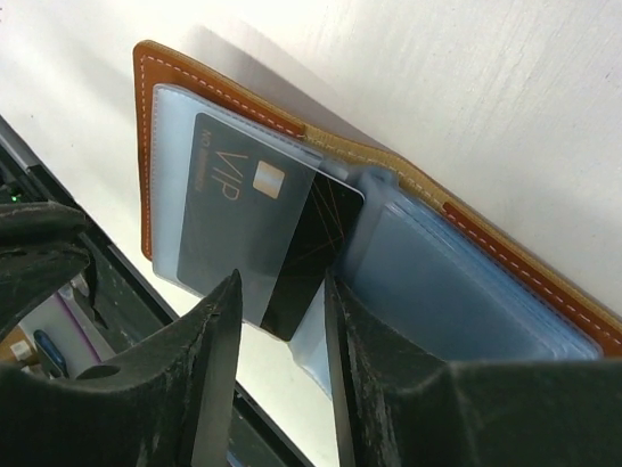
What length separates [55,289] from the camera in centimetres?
12.9

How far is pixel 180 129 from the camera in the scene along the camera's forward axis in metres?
0.131

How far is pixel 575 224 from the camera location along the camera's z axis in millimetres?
98

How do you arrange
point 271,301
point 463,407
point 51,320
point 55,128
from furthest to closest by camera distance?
point 51,320
point 55,128
point 271,301
point 463,407

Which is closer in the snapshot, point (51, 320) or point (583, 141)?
point (583, 141)

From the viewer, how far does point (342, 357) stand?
0.103m

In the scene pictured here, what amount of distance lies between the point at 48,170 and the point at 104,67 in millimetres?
183

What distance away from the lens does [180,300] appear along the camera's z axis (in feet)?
0.863

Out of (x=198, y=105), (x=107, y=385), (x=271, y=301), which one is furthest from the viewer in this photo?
(x=271, y=301)

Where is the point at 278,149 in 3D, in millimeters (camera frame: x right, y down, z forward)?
(-9, -23, 122)

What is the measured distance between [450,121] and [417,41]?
20 millimetres

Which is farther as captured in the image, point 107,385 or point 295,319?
point 295,319

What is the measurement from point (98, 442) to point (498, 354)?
0.088m

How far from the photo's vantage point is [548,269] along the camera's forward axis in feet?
0.339

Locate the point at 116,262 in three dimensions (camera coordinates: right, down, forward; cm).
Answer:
(-14.3, 2.1, 32.6)

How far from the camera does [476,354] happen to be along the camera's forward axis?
0.111m

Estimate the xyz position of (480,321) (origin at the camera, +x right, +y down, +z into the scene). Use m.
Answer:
(0.040, 0.021, 0.107)

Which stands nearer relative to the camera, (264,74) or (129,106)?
(264,74)

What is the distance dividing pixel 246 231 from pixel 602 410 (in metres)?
0.125

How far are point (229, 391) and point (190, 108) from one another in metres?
0.079

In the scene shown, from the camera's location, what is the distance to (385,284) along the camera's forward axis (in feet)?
0.415

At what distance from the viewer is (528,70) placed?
0.091 m
